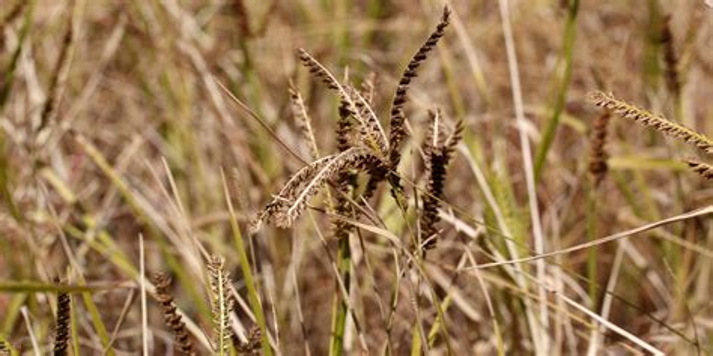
**The surface at (504, 259) closer than the clustered seed heads near (351, 149)? Answer yes or no.**
No

**In the actual world, the surface at (495, 239) is how far from the clustered seed heads near (351, 149)? Measure in millimetres. Roughly is fine.**
Around 244 millimetres

**How far does the camera sit from the surface at (495, 239)? Measure in millimetres. Roughly is fine.**
Around 748 millimetres

